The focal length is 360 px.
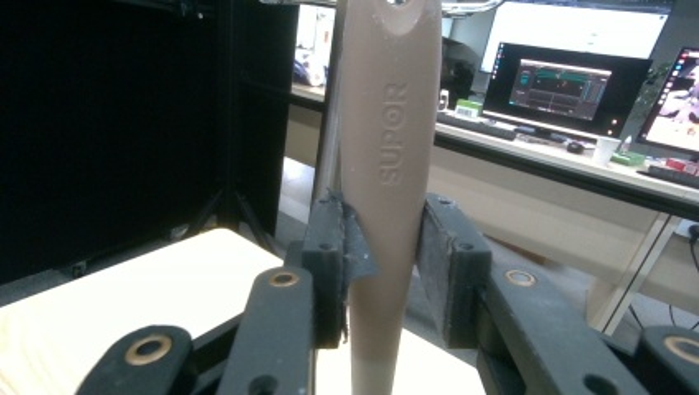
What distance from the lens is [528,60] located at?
1550mm

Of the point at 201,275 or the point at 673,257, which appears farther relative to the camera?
the point at 673,257

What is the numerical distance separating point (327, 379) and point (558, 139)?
156.2cm

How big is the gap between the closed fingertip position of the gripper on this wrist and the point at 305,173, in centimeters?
257.3

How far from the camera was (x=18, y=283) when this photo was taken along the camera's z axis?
3.713ft

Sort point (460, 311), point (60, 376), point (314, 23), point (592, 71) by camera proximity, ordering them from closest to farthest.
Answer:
point (460, 311) < point (60, 376) < point (592, 71) < point (314, 23)

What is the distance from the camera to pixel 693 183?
117.8 cm

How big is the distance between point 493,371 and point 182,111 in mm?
1420

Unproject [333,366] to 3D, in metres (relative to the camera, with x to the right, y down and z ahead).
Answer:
(-0.017, 0.207, 0.441)

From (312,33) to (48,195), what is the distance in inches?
54.18

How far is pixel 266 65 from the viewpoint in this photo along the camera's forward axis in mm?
1327

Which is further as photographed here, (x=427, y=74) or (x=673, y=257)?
(x=673, y=257)

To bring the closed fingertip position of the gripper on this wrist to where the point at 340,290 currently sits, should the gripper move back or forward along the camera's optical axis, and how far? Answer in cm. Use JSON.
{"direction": "back", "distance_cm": 3.4}

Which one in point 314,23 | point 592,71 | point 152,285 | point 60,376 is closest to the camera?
point 60,376

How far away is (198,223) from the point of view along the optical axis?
58.01 inches

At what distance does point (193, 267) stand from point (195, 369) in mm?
562

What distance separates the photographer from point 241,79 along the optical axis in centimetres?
131.6

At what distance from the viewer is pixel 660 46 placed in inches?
124.11

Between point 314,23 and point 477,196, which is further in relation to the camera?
point 314,23

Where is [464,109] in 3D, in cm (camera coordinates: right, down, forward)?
(57.5, -44.4, 176.9)

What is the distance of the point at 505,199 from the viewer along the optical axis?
1443 millimetres

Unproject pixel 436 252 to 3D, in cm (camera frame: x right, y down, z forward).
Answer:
(2.1, 1.3, 8.5)

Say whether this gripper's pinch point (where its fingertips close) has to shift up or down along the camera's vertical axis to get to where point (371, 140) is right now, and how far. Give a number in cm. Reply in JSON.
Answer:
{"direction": "up", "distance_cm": 2.2}

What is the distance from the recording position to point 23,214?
3.417ft

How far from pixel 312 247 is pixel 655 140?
174.0 centimetres

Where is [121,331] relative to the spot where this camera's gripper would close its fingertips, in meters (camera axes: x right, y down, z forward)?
(-0.290, 0.157, 0.327)

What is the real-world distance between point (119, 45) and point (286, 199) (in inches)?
51.53
